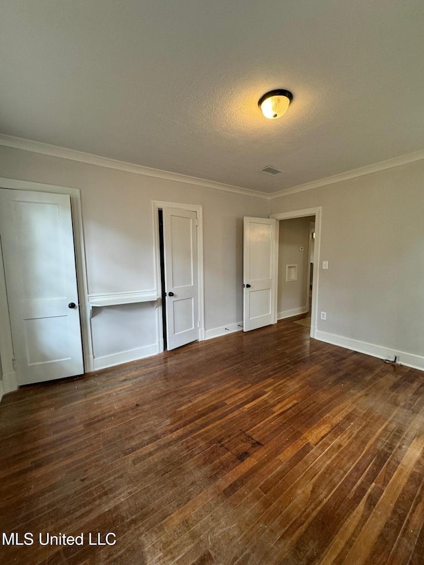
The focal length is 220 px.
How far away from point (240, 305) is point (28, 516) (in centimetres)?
360

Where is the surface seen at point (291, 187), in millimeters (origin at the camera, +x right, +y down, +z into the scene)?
(1444, -1713, 4023)

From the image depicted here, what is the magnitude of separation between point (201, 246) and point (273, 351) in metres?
1.99

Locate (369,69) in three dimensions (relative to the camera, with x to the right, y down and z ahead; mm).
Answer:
(1017, -1375, 1438)

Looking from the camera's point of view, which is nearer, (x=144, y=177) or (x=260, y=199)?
(x=144, y=177)

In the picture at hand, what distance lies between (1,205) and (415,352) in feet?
16.5

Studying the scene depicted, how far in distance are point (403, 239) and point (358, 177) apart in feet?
3.51

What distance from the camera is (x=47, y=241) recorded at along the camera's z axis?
245cm

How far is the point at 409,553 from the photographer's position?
1.08 m

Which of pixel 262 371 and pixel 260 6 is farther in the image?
pixel 262 371

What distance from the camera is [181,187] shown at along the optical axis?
135 inches

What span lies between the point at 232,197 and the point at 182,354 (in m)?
2.81

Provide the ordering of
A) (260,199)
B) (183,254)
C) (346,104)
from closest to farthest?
(346,104) < (183,254) < (260,199)

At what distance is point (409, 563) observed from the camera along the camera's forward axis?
1049 mm

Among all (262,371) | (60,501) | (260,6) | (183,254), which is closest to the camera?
(260,6)

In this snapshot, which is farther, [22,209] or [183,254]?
[183,254]

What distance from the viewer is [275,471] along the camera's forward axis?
1.49m

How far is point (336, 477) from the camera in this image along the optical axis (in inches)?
57.2

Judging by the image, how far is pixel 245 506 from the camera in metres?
1.29

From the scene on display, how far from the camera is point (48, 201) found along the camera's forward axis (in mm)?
2404

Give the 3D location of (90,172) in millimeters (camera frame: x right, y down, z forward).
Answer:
(-1478, -1337, 2705)

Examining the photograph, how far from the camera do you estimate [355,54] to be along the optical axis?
1331mm

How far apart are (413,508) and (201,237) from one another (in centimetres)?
339
